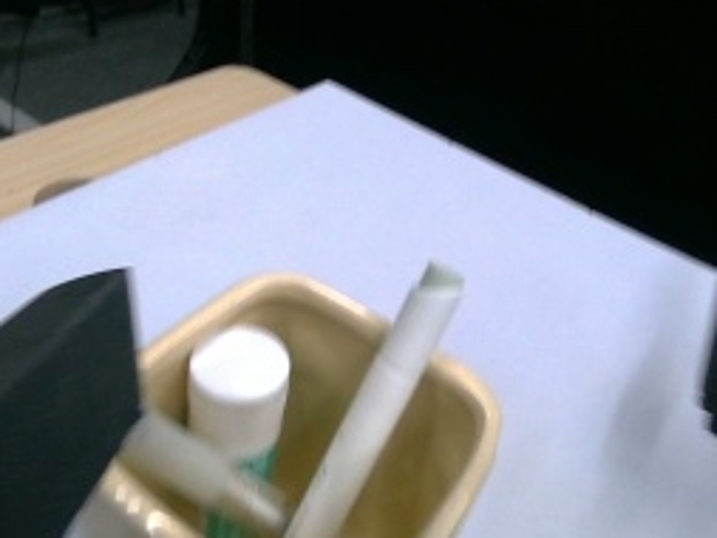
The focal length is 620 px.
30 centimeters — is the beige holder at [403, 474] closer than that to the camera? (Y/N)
Y
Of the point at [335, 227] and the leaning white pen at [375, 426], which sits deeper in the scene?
point at [335, 227]
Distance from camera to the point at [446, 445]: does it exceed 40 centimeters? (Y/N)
N
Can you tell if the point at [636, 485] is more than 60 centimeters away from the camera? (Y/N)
N
